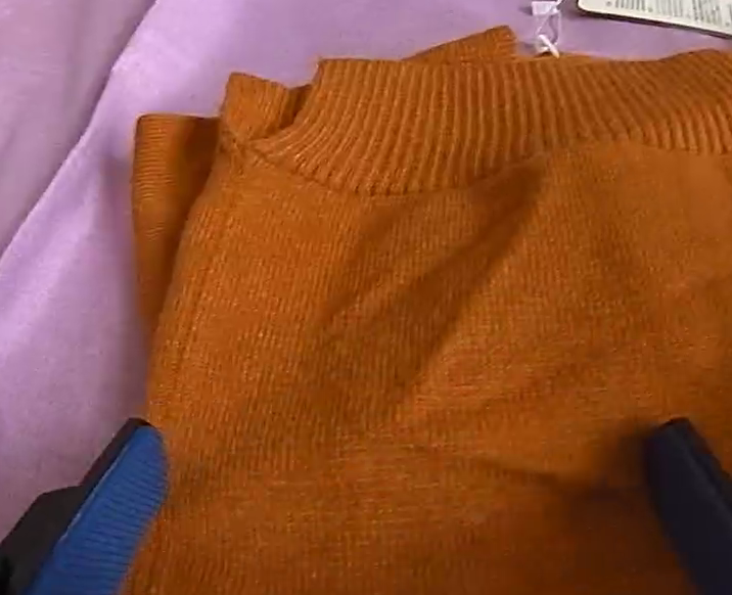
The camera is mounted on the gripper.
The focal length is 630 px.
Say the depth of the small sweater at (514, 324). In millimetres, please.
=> 123
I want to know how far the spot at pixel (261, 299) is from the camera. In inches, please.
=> 5.5
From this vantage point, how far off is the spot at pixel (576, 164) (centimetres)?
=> 14.4
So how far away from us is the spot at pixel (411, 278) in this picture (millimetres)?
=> 137
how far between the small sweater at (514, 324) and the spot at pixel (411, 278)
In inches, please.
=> 1.0
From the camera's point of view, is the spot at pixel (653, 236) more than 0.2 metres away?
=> No
